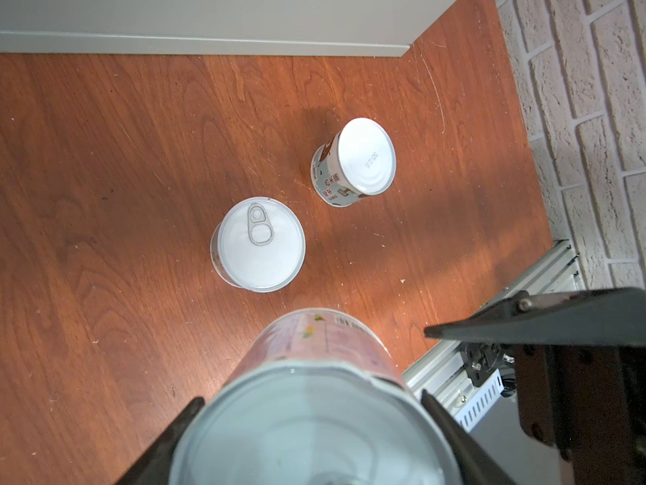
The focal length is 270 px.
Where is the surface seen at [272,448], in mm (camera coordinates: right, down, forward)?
(-12, 46, 63)

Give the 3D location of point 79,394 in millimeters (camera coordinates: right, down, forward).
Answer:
(-196, 114, 207)

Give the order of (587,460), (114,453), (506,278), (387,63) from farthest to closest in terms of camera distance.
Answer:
(506,278) → (387,63) → (114,453) → (587,460)

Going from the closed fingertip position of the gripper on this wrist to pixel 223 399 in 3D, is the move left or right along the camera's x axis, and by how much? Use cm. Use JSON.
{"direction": "left", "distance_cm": 2.0}

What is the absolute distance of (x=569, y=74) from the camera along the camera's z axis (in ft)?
1.780

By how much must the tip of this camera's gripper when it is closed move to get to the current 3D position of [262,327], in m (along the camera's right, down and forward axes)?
(-0.061, 0.030, 0.191)

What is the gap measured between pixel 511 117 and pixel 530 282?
11.84 inches

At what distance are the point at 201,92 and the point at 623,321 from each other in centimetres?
33.5

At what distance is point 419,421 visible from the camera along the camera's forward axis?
68 millimetres

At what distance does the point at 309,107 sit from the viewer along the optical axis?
1.092 feet

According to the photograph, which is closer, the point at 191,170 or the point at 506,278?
the point at 191,170

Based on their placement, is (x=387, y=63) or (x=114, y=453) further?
(x=387, y=63)

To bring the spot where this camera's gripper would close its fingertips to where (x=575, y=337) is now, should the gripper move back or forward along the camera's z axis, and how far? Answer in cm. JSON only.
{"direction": "forward", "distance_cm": 1.7}

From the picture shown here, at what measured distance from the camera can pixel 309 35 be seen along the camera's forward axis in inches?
12.08

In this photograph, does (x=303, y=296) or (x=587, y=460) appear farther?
(x=303, y=296)

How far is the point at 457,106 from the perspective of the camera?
473mm

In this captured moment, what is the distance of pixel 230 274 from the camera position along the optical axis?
213 mm

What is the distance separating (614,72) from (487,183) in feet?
0.889

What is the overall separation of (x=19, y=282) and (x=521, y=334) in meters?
0.322

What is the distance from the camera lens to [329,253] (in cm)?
33.0

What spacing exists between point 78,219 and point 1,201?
0.153 feet

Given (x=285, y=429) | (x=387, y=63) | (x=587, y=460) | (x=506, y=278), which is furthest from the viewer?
(x=506, y=278)

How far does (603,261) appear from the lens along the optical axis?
0.592 meters

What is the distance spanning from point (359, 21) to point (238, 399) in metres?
0.366

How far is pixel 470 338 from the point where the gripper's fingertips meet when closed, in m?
0.072

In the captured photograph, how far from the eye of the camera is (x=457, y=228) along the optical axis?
17.68 inches

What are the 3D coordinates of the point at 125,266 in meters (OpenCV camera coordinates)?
(-0.172, 0.020, 0.230)
